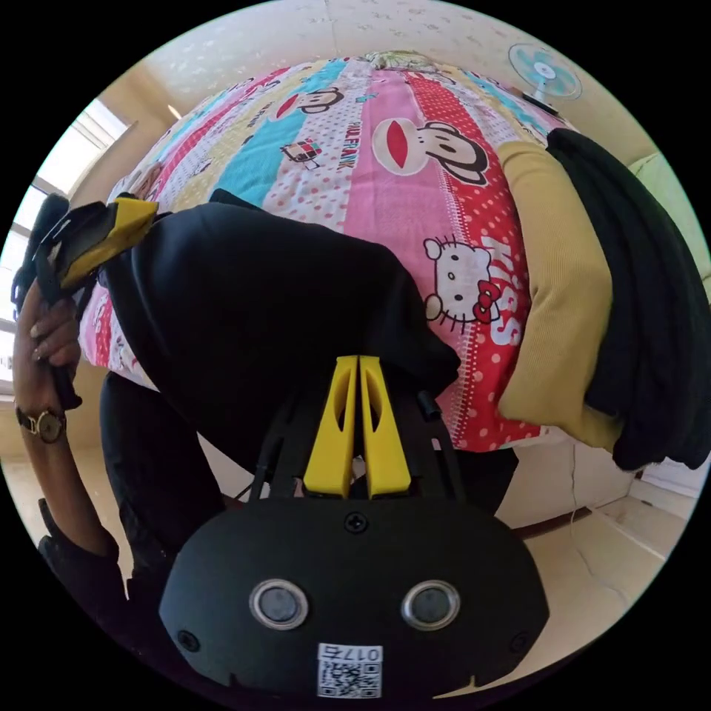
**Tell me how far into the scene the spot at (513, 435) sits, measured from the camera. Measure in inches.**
6.5 in.

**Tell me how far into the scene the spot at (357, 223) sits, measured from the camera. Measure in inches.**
7.1 in.

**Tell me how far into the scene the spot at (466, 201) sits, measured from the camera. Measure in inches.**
7.0 in.

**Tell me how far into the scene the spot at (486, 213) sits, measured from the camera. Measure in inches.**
6.8 in.

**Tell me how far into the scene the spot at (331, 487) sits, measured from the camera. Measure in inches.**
2.3 in.

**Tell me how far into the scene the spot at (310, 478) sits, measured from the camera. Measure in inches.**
2.4 in.

